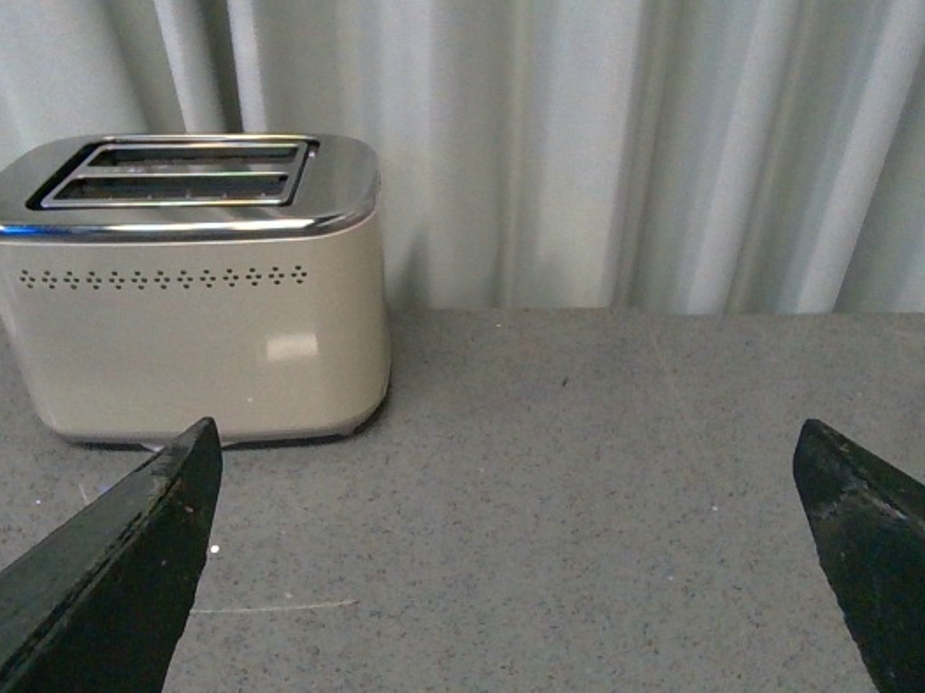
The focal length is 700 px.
Input: Tell me how far the end effector's fingertips are from the toaster.
Output: 35.1 centimeters.
